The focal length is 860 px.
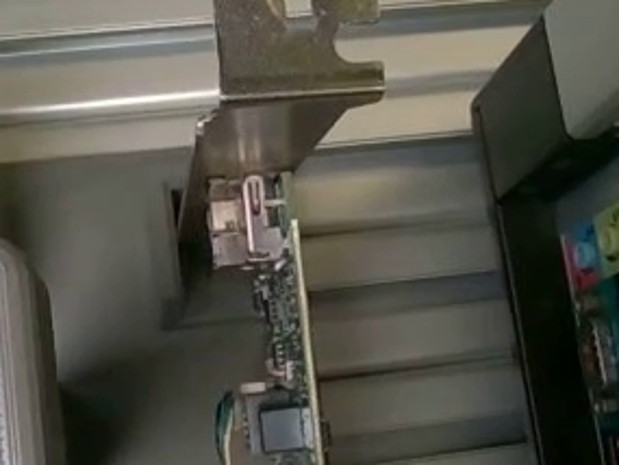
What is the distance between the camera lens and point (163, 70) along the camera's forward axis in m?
0.243

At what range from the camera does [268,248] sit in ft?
0.454

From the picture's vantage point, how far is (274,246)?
139 mm

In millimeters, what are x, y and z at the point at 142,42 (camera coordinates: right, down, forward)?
(-47, -52, 245)

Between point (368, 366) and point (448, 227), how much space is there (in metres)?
0.045

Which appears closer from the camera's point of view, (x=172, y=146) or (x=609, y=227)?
(x=609, y=227)

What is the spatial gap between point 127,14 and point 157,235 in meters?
0.066

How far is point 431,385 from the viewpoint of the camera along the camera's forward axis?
0.745 ft

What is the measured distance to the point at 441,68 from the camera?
0.834 feet

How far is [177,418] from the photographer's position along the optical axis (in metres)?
0.212

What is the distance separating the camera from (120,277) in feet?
0.724

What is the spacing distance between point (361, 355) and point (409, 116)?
6.9cm

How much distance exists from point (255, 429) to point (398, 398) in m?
0.100

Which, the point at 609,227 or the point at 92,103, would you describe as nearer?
the point at 609,227

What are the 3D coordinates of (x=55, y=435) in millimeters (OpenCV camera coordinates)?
(-24, 19, 77)

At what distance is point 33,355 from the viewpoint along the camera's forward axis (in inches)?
2.95

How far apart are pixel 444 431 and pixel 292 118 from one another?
140mm

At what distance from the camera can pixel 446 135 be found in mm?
248

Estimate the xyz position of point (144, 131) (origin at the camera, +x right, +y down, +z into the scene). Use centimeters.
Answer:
(-4.5, -2.7, 23.7)

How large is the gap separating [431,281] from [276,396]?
106 mm
